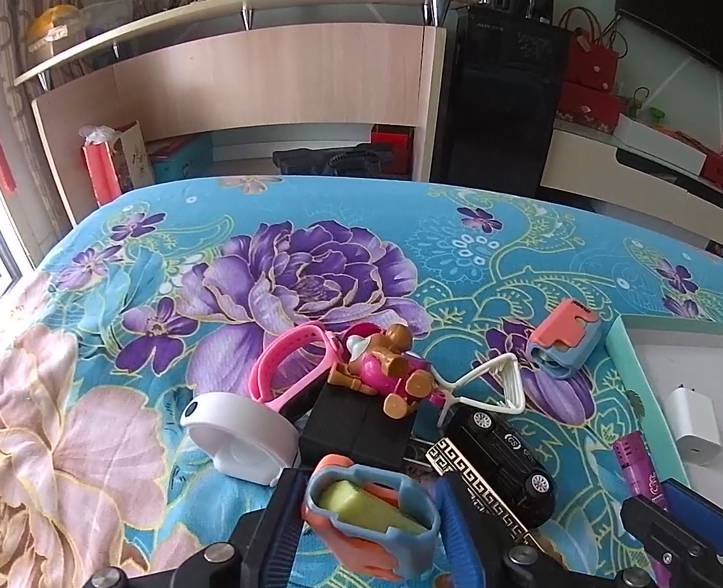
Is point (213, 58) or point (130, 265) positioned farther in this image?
point (213, 58)

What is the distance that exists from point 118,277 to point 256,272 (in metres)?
0.14

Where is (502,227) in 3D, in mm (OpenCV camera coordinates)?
(139, -71, 373)

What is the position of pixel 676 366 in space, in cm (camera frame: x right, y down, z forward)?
(26.6, 4.5, 24.8)

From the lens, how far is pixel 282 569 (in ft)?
0.24

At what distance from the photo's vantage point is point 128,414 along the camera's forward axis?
20.9cm

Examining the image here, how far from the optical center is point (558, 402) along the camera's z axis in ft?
0.74

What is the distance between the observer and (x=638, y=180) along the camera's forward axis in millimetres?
1160

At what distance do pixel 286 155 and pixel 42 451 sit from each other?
4.058ft

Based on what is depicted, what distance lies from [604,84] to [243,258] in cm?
153.0

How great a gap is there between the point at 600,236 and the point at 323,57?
3.918ft

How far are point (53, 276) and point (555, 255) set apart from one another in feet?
1.66

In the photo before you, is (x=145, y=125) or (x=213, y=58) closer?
(x=213, y=58)

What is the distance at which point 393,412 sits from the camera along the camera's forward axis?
0.17 meters

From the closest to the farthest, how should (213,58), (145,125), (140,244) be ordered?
1. (140,244)
2. (213,58)
3. (145,125)

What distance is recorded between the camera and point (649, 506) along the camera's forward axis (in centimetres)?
11.3

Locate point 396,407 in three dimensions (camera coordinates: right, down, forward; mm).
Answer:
(16, 52, 174)

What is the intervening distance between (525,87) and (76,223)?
1566 mm

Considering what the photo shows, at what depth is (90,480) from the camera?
0.557 feet

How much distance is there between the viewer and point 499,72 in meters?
1.03

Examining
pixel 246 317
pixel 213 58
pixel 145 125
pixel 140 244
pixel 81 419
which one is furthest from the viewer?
pixel 145 125

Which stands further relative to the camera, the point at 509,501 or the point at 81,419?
the point at 81,419

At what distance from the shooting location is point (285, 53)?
119.4 centimetres
